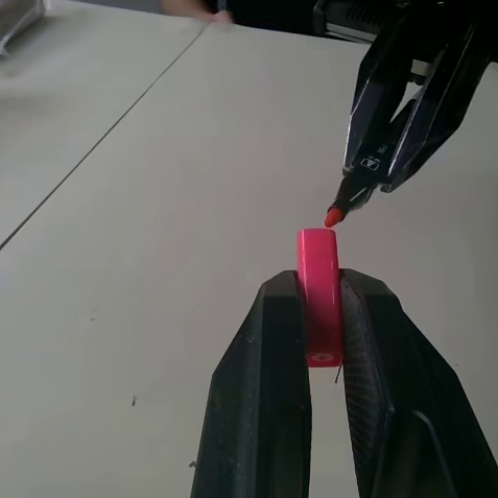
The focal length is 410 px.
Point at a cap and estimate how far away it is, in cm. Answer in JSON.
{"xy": [319, 274], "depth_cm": 9.3}
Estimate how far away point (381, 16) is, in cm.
14.2
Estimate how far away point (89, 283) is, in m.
0.206
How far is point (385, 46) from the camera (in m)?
0.128
